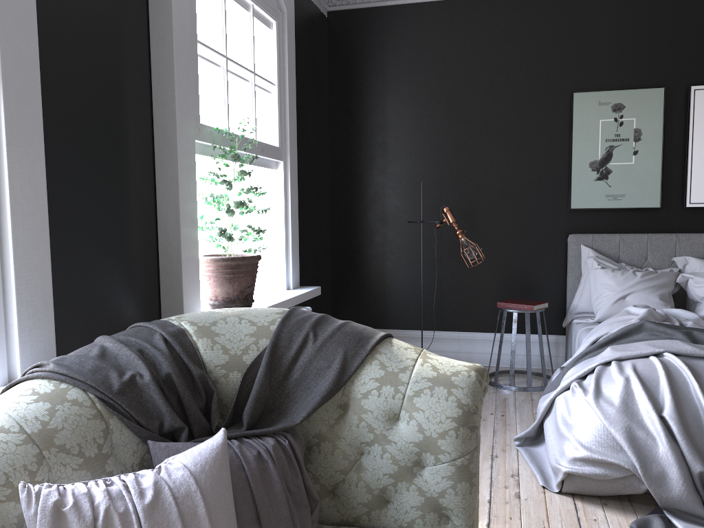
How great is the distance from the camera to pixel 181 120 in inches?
123

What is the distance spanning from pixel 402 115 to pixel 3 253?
14.9ft

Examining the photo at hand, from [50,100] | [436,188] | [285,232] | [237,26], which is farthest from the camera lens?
[436,188]

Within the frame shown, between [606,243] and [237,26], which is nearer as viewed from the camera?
[237,26]

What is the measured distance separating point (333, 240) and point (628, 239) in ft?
9.15

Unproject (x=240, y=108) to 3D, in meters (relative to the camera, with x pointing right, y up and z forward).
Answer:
(-0.72, 1.09, 3.95)

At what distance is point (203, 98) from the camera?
346 centimetres

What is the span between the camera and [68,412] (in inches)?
64.4

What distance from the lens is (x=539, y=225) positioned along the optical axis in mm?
5787

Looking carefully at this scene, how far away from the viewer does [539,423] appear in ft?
12.2

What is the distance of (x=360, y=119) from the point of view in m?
6.11

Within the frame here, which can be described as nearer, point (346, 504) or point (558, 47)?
point (346, 504)

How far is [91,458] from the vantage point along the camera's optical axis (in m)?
1.61

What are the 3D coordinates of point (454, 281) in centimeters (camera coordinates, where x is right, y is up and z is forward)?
(101, -5, 603)

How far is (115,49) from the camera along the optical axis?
2.82m

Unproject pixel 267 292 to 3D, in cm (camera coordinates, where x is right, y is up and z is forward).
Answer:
(-64, -12, 462)

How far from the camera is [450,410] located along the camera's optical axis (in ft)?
6.61

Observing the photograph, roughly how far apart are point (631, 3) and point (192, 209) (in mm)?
4485

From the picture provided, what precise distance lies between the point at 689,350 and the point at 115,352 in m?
3.00

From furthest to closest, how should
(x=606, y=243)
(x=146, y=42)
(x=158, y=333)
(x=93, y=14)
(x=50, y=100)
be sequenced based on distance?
1. (x=606, y=243)
2. (x=146, y=42)
3. (x=93, y=14)
4. (x=50, y=100)
5. (x=158, y=333)

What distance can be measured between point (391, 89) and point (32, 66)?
429cm

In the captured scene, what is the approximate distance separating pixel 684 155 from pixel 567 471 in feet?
11.9

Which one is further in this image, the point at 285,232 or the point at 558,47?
the point at 558,47
